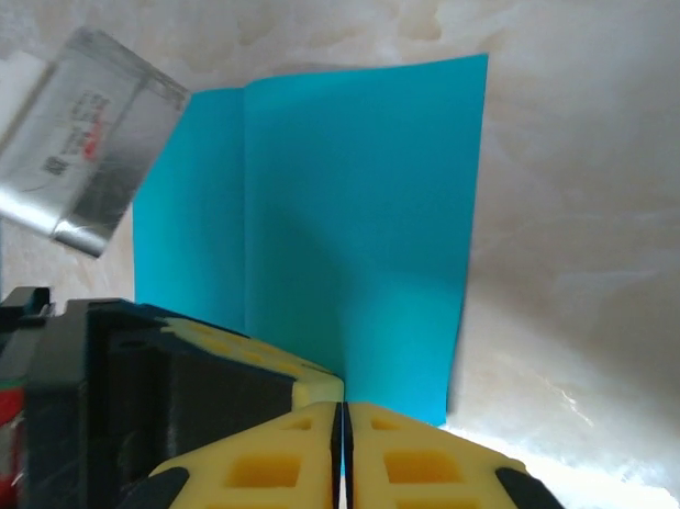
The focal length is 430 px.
**Question:** camera to the surface at column 237, row 395 distance pls
Tell me briefly.
**Answer:** Depth: 10.8 centimetres.

**Question:** farther from camera: the surface at column 455, row 86 or the surface at column 207, row 185? Tell me briefly.
**Answer:** The surface at column 207, row 185 sits farther back.

**Question:** In this picture, how far from the camera is the surface at column 33, row 109? Tell me briefly.
**Answer:** The camera is 8.5 centimetres from the surface at column 33, row 109.

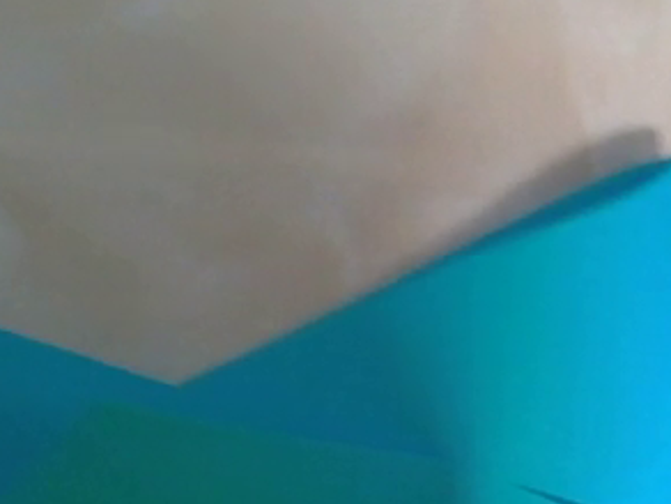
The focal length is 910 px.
**Question:** camera to the surface at column 230, row 54 distance pls
Tell me briefly.
**Answer:** Depth: 7.2 centimetres.

**Question:** farther from camera: the surface at column 612, row 159 or the surface at column 249, row 35? Tell me briefly.
**Answer:** The surface at column 612, row 159 sits farther back.

**Question:** In this picture, how far from the camera is the surface at column 423, row 348? Tell me briefly.
**Answer:** The camera is 8.8 centimetres from the surface at column 423, row 348.

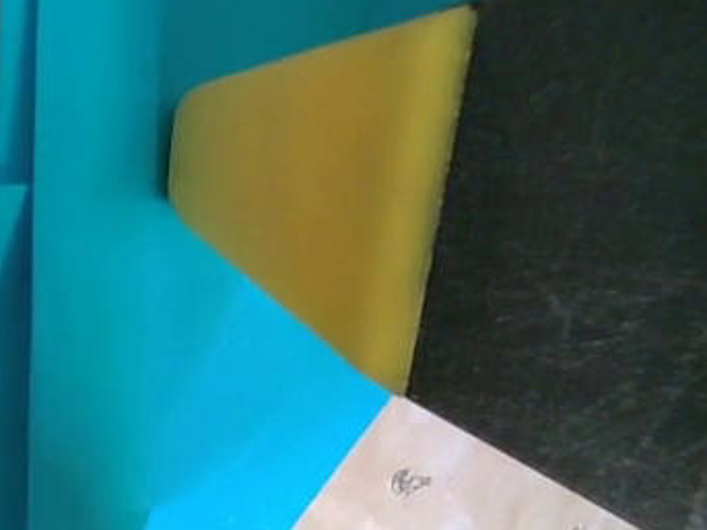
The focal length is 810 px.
**Question:** camera to the surface at column 545, row 50 distance pls
Tell me briefly.
**Answer:** Depth: 7.0 centimetres.

**Question:** farther from camera: the surface at column 1, row 180 or the surface at column 266, row 465? Tell me briefly.
**Answer:** The surface at column 266, row 465 sits farther back.

**Question:** In this picture, how far from the camera is the surface at column 551, row 415? Tell me briefly.
**Answer:** The camera is 7.4 centimetres from the surface at column 551, row 415.

